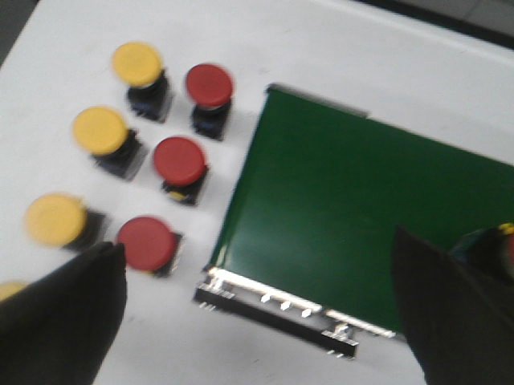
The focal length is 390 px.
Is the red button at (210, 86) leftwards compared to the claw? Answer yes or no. yes
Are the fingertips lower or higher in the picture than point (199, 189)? lower
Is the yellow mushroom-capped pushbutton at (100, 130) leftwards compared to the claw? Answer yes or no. yes
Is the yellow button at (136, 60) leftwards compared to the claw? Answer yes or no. yes
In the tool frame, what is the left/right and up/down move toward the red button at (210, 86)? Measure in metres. left by 0.033 m and up by 0.031 m
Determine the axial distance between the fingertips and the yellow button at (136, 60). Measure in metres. 0.218 m
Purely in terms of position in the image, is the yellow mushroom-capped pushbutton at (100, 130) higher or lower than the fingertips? higher
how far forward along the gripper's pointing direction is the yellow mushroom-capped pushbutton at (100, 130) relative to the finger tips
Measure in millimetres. 183 mm
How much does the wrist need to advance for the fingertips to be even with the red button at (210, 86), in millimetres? 207 mm
